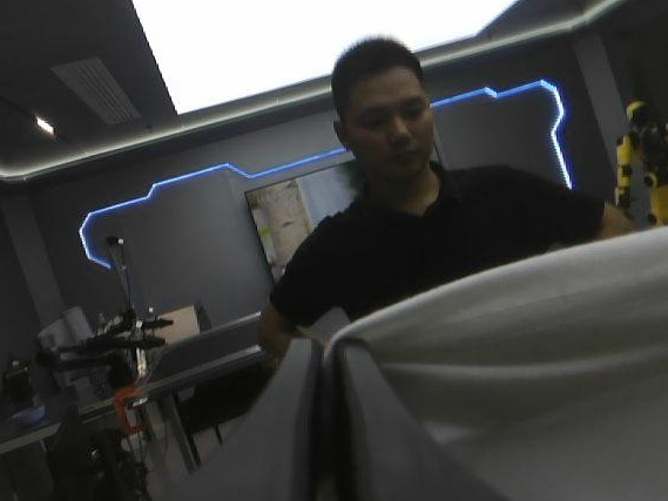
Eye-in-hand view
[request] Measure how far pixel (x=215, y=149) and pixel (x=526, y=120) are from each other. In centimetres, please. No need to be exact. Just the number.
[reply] 209
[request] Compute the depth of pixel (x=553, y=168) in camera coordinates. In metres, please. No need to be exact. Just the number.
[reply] 3.95
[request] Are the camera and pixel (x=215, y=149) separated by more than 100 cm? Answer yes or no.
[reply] yes
